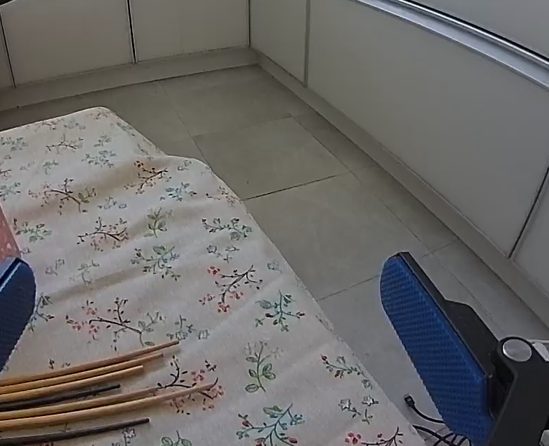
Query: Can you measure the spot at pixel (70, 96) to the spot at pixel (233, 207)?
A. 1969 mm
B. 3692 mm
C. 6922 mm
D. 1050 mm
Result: D
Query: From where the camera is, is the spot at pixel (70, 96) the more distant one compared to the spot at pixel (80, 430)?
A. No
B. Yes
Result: B
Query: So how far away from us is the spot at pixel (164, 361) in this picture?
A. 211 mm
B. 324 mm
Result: B
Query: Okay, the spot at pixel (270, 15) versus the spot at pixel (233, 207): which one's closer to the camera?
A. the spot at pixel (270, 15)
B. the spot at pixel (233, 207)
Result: B
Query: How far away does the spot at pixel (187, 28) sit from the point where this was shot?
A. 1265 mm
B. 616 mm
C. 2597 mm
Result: A
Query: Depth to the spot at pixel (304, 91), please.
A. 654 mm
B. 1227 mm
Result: B
